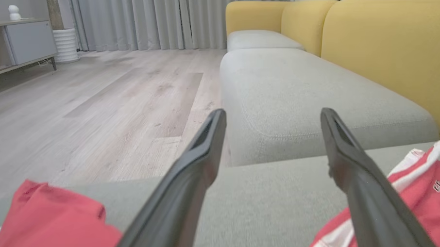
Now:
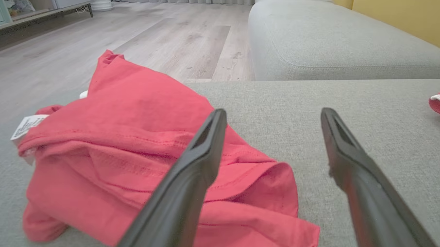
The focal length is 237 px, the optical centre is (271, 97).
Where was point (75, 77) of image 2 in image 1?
[27, 146]
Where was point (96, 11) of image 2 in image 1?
[60, 63]
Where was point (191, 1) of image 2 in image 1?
[163, 48]
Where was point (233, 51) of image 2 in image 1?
[206, 101]
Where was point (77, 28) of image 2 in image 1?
[37, 84]
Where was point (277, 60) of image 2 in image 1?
[247, 129]
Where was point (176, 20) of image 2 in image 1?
[146, 69]
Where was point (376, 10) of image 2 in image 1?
[344, 56]
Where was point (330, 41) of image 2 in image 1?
[301, 104]
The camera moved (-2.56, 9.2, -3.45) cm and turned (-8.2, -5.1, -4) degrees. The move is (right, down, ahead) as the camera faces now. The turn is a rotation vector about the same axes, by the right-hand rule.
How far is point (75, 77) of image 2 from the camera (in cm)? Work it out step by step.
Same point in image 1: (27, 146)
Lens distortion: too large to triangulate
Depth by eye ~ 117.5 cm
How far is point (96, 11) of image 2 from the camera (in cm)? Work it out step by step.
Same point in image 1: (60, 63)
Lens distortion: too large to triangulate
Depth by eye ~ 262.0 cm
